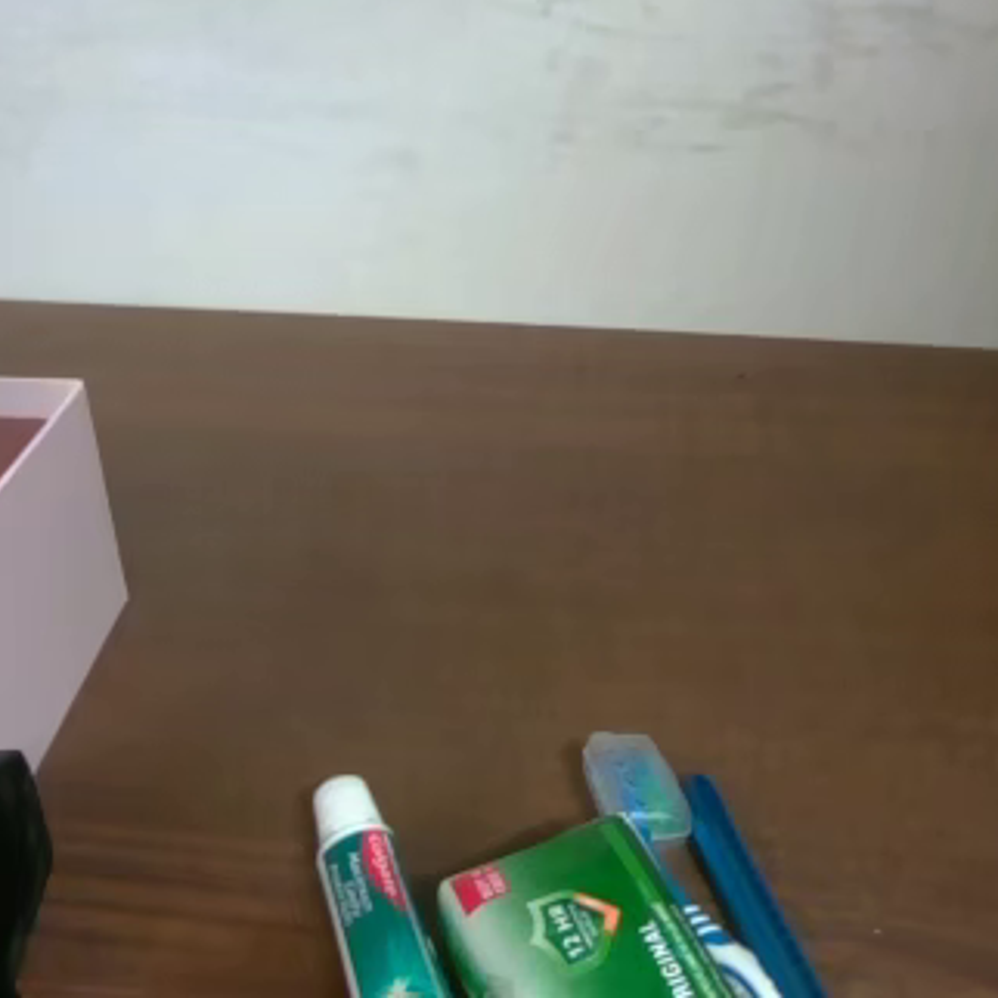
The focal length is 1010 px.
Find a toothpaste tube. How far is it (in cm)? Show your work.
Pixel: (382, 937)
Endpoints: (330, 908), (403, 882)
Apparent size = √((403 − 330)² + (908 − 882)²) = 77 px
Actual size ≈ 1.9 cm
Distance = focal length × actual size ÷ apparent size = 1010 × 1.9 ÷ 77 = 24.9 cm
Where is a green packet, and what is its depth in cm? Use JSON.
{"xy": [559, 915], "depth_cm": 24.1}
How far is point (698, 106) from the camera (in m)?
0.563
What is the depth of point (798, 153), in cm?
57.5
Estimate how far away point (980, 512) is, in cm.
46.5
